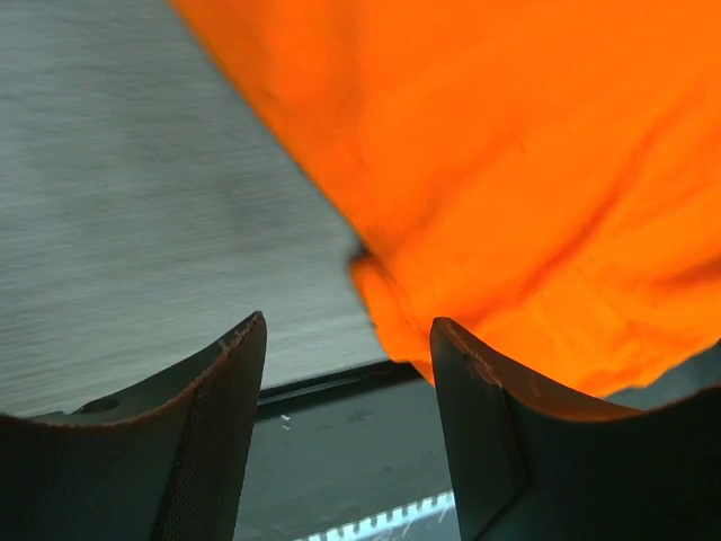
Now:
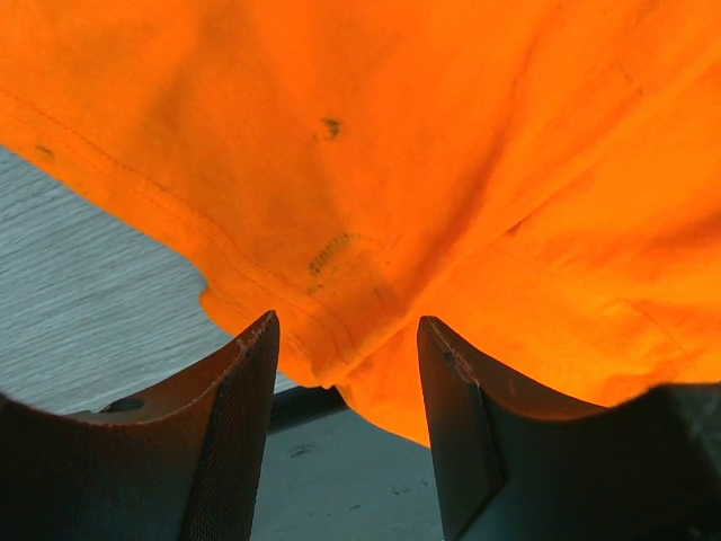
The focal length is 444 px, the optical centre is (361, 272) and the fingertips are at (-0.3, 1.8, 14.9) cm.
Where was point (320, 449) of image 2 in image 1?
[378, 416]
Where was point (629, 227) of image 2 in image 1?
[648, 267]
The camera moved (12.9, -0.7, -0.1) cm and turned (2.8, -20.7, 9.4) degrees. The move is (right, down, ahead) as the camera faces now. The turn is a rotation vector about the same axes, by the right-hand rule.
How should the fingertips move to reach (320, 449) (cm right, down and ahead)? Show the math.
In image 1: (378, 416)
Lens distortion: small
Corrected for the turn = (378, 416) rotated by (-2.8, 20.7, -9.4) degrees = (579, 436)
Disparity in x = 579 − 320 = 259 px
Pixels from centre = 579 − 361 = 218 px
Depth = (focal length × move right − pixels from centre × move ahead) ÷ disparity = (444 × 12.9 − 218 × (-0.1)) ÷ 259 = (5727.6 − (-21.8)) ÷ 259 = 5749.4 ÷ 259 = 22.2 cm
Right of the camera = (x − centre x) × depth ÷ focal length = (320 − 361) × 22.2 ÷ 444 = -2.0 cm
Down from the camera = (y − centre y) × depth ÷ focal length = (449 − 272) × 22.2 ÷ 444 = 8.8 cm
From the fingertips = (right, down, depth) − fingertips = (-2.0, 8.8, 22.2) − (-0.3, 1.8, 14.9) = (-1.7, 7.0, 7.3) cm
Between the fingers? no
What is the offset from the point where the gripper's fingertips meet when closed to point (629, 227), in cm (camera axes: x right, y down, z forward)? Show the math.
In image 1: (648, 267)
Lens distortion: small
Corrected for the turn = (648, 267) rotated by (-2.8, 20.7, -9.4) degrees = (955, 208)
Disparity in x = 955 − 629 = 326 px
Pixels from centre = 955 − 361 = 594 px
Depth = (focal length × move right − pixels from centre × move ahead) ÷ disparity = (444 × 12.9 − 594 × (-0.1)) ÷ 326 = (5727.6 − (-59.4)) ÷ 326 = 5787 ÷ 326 = 17.8 cm
Right of the camera ≈ 10.9 cm
Down from the camera ≈ -1.9 cm
From the fingertips = (right, down, depth) − fingertips = (10.9, -1.9, 17.8) − (-0.3, 1.8, 14.9) = (11.2, -3.7, 2.9) cm
Between the fingers? no
